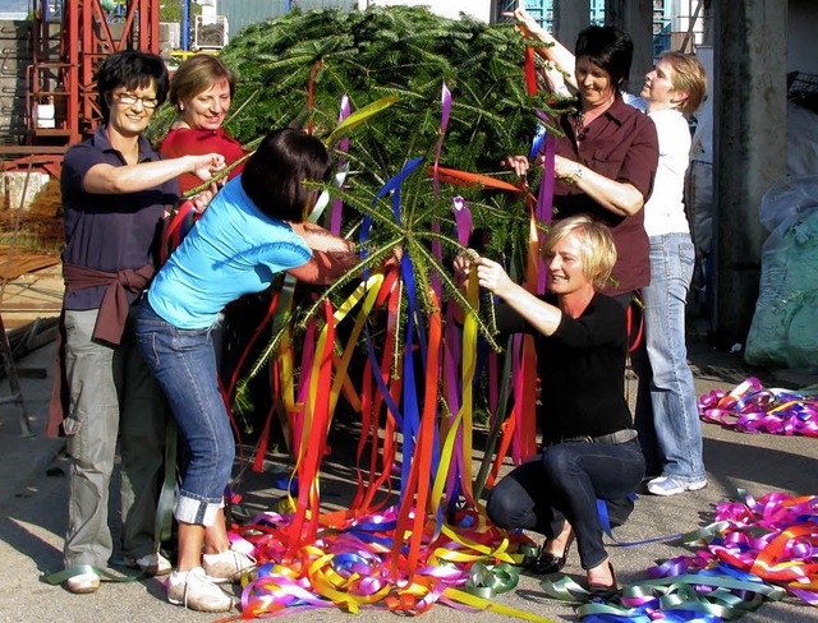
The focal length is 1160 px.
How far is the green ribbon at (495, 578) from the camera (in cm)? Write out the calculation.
Endpoints: (466, 581), (518, 582)
Physical size ≈ 17.9 cm
Apparent size = √((518 − 466)² + (582 − 581)²) = 52 px
Depth = focal length × physical size ÷ apparent size = 1160 × 17.9 ÷ 52 = 399.3 cm
